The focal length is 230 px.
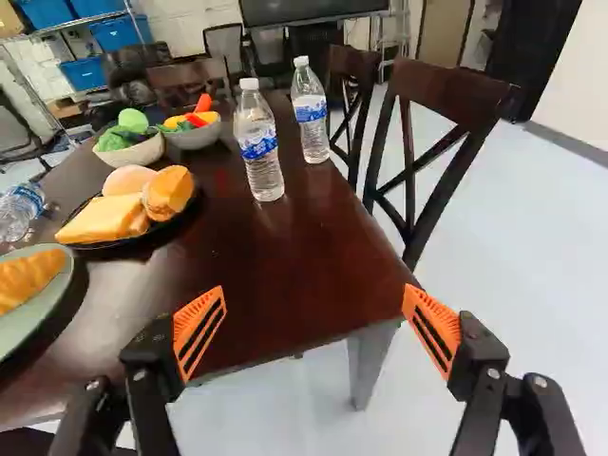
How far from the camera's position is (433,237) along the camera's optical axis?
1256 millimetres

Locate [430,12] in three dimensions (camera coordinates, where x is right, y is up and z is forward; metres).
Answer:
(1.952, 3.751, 3.693)

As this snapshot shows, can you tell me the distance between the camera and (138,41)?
2.221m

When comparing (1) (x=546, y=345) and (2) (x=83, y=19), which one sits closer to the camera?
(1) (x=546, y=345)

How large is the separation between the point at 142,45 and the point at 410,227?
2918mm

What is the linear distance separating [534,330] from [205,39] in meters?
3.109

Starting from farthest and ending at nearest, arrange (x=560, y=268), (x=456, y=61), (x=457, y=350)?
1. (x=456, y=61)
2. (x=560, y=268)
3. (x=457, y=350)

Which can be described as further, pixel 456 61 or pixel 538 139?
pixel 456 61

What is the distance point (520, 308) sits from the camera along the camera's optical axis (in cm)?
93.6

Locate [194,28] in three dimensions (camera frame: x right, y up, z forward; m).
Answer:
(-1.395, 2.426, 2.589)

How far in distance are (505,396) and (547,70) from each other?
3107 mm

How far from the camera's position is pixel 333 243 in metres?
0.348

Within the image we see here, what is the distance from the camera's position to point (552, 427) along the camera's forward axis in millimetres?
80

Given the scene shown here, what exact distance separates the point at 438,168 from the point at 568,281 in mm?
1094

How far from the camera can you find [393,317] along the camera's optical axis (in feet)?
0.846

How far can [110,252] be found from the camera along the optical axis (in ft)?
1.251

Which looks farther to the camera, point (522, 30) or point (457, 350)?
point (522, 30)

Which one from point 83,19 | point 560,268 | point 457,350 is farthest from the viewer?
point 83,19

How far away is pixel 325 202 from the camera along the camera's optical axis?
0.424 metres

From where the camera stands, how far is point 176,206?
41.2 cm

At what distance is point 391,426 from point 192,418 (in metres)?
0.666

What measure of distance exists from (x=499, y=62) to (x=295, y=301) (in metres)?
3.279

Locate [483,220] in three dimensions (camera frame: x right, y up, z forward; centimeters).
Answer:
(98.1, 9.4, 131.6)
